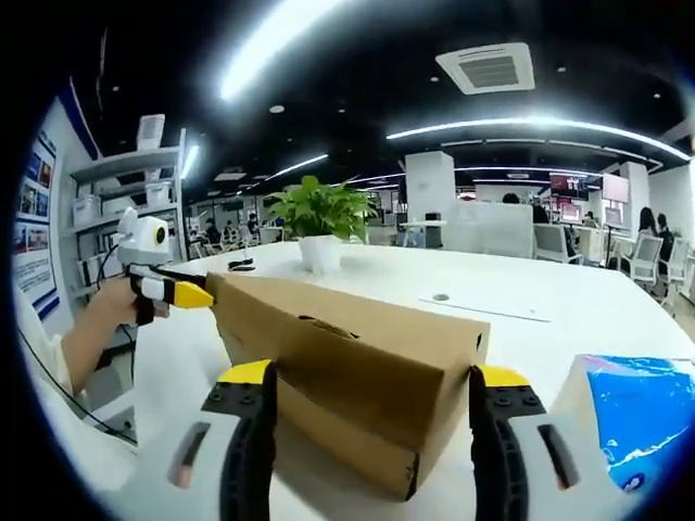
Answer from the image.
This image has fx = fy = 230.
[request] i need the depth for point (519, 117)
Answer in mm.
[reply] Roughly 2420 millimeters.
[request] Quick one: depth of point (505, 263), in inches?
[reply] 30.6 inches from the camera.
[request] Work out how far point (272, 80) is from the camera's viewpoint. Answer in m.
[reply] Somewhere near 1.893 meters.
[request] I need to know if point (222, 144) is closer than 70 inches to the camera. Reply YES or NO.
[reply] NO
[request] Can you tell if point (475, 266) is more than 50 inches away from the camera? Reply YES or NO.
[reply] NO
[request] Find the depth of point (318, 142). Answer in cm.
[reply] The camera is 411.0 centimeters from point (318, 142).
